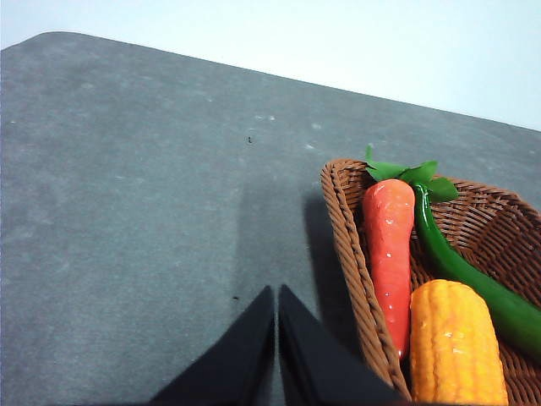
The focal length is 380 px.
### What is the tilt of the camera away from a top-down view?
56 degrees

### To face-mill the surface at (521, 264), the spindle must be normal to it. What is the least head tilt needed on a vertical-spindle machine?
69 degrees

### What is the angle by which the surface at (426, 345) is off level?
63 degrees

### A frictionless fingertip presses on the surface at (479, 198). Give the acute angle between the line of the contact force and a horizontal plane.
24 degrees

